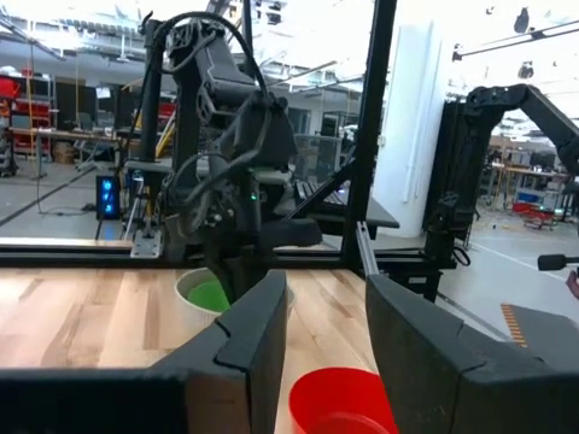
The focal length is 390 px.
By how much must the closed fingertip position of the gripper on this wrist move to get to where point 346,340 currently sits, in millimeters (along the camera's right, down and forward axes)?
(71, 155, 443)

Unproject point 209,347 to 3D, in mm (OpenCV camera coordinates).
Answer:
(-13, 22, 65)

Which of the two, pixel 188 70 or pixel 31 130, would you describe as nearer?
pixel 188 70

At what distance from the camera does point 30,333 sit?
475mm

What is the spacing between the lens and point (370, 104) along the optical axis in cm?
78.5

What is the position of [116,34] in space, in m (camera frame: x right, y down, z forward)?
(-1.867, -1.973, 4.213)

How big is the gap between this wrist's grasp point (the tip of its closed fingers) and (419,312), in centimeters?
3.4

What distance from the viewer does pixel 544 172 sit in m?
4.260

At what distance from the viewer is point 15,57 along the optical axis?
4.041 metres

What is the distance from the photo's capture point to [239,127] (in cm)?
37.5

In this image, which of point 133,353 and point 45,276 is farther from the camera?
point 45,276

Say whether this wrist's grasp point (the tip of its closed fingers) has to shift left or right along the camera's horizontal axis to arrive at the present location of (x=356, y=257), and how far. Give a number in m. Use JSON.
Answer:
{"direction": "right", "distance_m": 0.138}

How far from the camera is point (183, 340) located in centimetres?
50.3

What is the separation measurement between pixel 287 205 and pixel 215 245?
2.369 feet

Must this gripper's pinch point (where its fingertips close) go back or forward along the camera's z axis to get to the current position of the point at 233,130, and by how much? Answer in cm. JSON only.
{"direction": "forward", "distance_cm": 28.0}

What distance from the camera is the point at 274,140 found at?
1.237 feet

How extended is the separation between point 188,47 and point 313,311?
459 millimetres

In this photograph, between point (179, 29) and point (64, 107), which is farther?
point (64, 107)

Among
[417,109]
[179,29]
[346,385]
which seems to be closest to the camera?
[346,385]

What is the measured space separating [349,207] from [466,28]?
14.534 feet

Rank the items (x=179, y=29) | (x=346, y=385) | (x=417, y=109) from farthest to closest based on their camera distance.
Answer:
(x=417, y=109), (x=179, y=29), (x=346, y=385)

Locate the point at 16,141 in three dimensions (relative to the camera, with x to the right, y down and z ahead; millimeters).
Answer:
(-2985, -824, 4254)

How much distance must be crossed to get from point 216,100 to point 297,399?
1.042 ft

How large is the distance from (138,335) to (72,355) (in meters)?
0.078

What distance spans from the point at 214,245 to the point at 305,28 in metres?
4.518

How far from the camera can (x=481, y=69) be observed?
429.8cm

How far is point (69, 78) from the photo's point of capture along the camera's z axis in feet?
13.828
